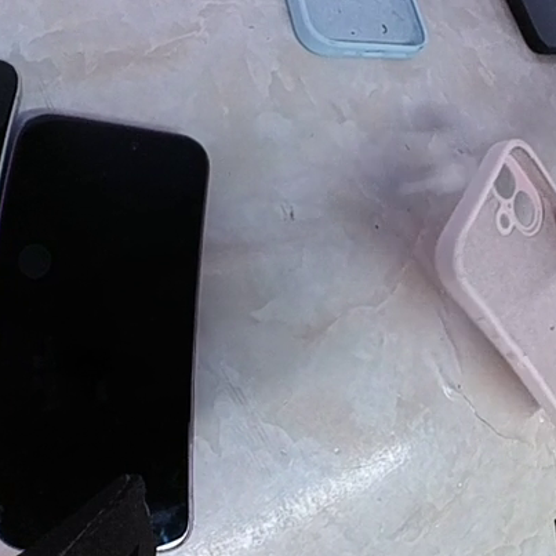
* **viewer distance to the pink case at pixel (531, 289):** 20.6 cm
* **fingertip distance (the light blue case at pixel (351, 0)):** 22.7 cm
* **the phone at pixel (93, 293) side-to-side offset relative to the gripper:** 8.2 cm left
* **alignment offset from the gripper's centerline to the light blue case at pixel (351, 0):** 0.1 cm right and 10.9 cm up
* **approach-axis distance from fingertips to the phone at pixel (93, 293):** 6.1 cm
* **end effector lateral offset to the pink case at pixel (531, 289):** 8.1 cm right
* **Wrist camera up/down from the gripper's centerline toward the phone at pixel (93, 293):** Up
